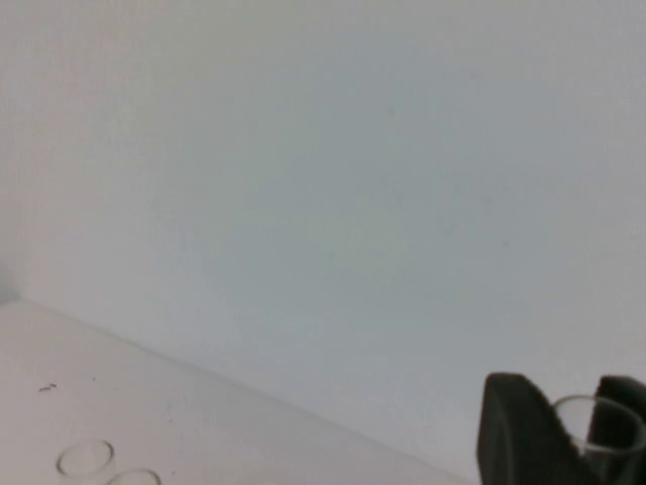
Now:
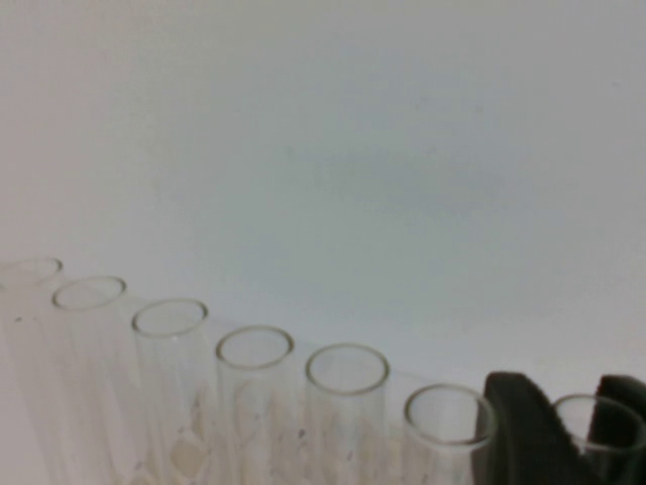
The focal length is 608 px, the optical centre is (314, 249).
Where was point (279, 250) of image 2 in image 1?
[323, 347]
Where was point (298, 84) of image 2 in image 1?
[346, 209]
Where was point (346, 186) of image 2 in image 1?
[387, 300]
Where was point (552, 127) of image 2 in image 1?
[579, 273]
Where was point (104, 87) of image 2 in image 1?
[178, 193]
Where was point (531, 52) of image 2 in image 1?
[560, 205]
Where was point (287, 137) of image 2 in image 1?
[335, 252]
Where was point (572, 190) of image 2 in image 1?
[597, 330]
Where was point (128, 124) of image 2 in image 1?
[197, 226]
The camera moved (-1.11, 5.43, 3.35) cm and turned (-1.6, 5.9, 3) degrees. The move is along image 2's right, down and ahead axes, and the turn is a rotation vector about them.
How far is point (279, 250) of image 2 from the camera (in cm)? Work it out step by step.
Match in image 1: (323, 347)
Lens distortion: small
With the camera's turn undone = (323, 347) rotated by (1.6, -5.9, -3) degrees = (265, 331)
Disparity in y = 331 - 250 = 81 px
Pixels from centre = 331 - 249 = 82 px
Depth = (focal length * move down - pixels from centre * move ahead) / disparity = (608 * 5.43 - 82 * 3.35) / 81 = (3301.44 - 274.7) / 81 = 3026.74 / 81 = 37.4 cm
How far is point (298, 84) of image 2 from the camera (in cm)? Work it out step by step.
Match in image 1: (346, 209)
Lens distortion: small
With the camera's turn undone = (346, 209) rotated by (1.6, -5.9, -3) degrees = (281, 192)
Disparity in y = 192 - 84 = 108 px
Pixels from centre = 192 - 249 = -57 px
Depth = (focal length * move down - pixels from centre * move ahead) / disparity = (608 * 5.43 - (-57) * 3.35) / 108 = (3301.44 - (-190.95)) / 108 = 3492.39 / 108 = 32.3 cm
